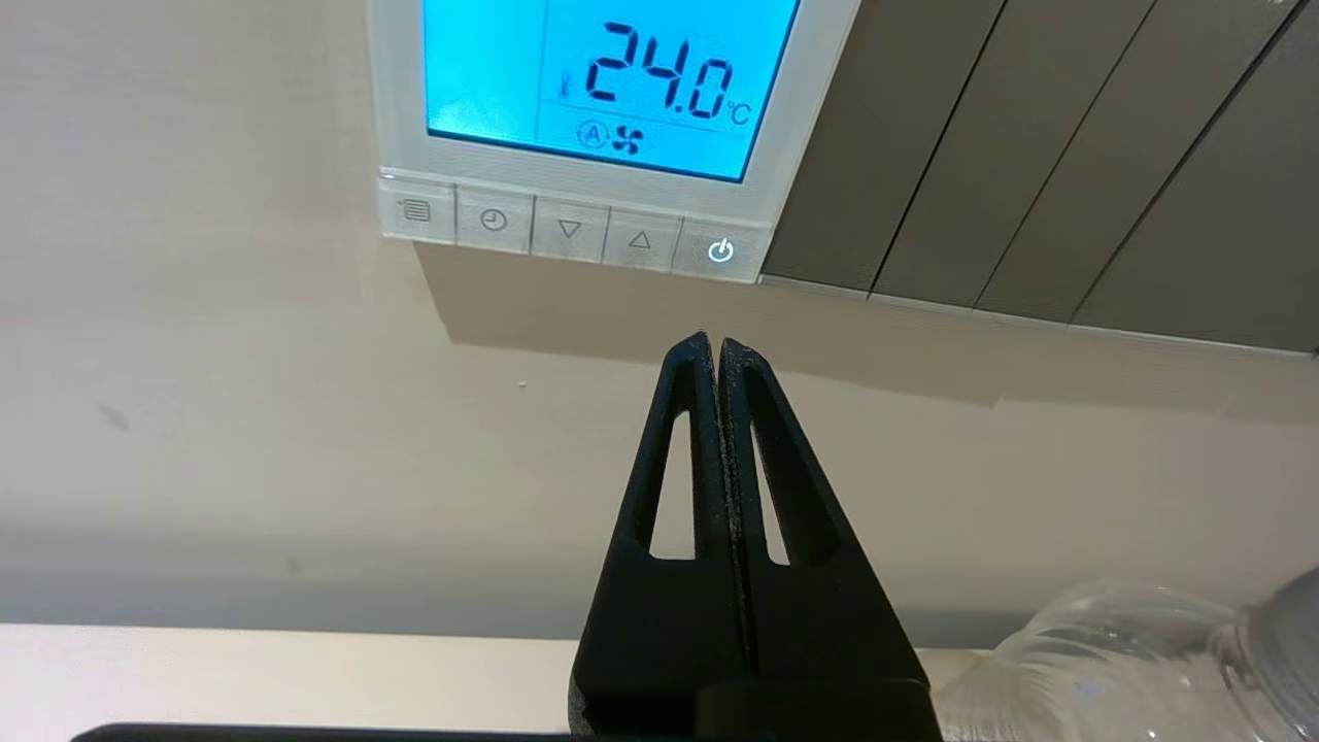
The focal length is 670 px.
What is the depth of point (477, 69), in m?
0.123
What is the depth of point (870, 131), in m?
0.139
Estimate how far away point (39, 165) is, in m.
0.147
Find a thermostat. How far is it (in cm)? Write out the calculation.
Position in the image: (593, 122)
Opposite edges: (379, 140), (807, 140)
Size in pixels = 807 − 379 = 428 px
True size ≈ 8.5 cm
Depth = focal length × true size / size in pixels = 670 × 8.5 / 428 = 13.3 cm
